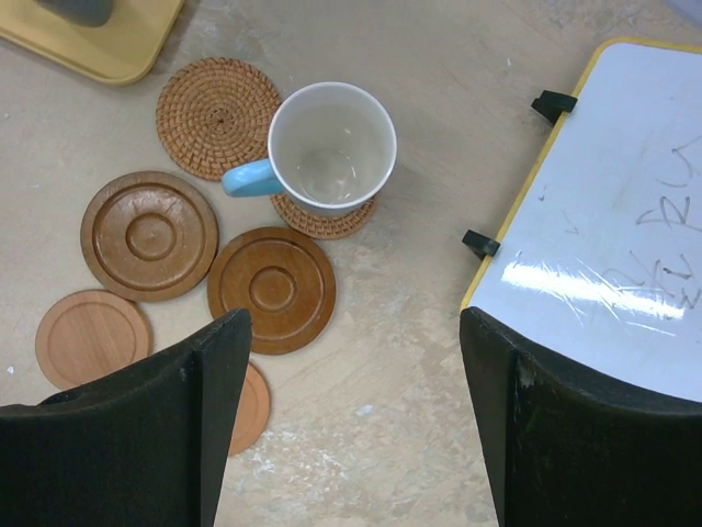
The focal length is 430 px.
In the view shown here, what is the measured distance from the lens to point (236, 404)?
133 millimetres

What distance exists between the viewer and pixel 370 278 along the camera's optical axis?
390 millimetres

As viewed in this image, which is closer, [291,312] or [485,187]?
[291,312]

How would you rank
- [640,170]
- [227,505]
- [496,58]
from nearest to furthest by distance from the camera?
[640,170] → [227,505] → [496,58]

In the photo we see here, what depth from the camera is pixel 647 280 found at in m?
0.325

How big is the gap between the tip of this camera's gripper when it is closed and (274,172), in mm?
153

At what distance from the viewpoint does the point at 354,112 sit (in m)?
0.297

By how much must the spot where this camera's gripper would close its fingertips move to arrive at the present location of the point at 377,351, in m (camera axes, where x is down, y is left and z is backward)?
(0.059, -0.019, -0.240)

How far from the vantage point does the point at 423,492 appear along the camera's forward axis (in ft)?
1.288

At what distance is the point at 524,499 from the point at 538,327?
0.275 meters

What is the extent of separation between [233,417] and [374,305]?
0.874 feet

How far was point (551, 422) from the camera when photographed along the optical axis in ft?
0.261

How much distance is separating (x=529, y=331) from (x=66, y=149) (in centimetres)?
41.4

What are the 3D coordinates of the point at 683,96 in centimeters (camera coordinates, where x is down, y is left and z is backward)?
(-14.3, -26.9, -35.2)

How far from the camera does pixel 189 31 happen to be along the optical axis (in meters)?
0.373

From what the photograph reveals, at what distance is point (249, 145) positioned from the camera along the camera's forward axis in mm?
373

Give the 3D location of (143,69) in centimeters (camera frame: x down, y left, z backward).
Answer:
(-16.7, 18.0, -35.6)

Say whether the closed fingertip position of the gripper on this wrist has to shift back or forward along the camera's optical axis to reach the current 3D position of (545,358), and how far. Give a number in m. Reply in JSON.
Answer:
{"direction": "back", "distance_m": 0.054}

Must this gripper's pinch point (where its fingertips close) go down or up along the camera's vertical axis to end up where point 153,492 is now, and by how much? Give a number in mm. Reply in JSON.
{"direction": "down", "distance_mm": 26}

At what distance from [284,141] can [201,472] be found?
0.241 meters

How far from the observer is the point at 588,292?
0.339m

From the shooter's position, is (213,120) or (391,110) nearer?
(213,120)

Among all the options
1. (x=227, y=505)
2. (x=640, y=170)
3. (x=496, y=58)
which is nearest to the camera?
(x=640, y=170)

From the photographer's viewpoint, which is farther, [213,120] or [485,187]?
[485,187]

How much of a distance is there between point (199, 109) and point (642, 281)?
0.386 meters

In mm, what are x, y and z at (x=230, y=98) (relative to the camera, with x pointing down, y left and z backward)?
(-148, 111, -372)

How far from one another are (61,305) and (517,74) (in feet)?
1.498
